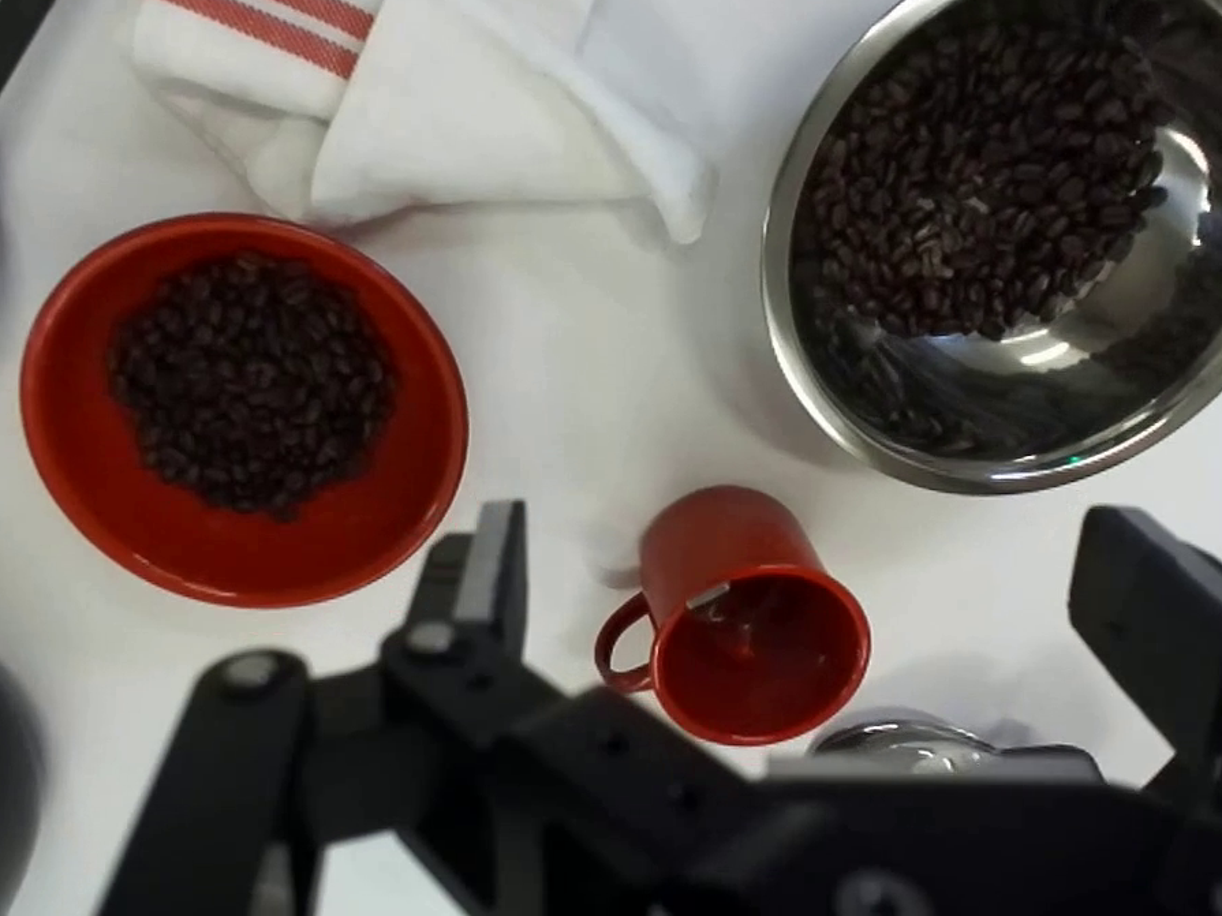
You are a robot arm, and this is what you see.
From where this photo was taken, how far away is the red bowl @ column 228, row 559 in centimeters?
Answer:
40.9
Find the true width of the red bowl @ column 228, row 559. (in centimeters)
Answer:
16.0
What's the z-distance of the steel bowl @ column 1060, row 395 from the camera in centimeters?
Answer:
42.8
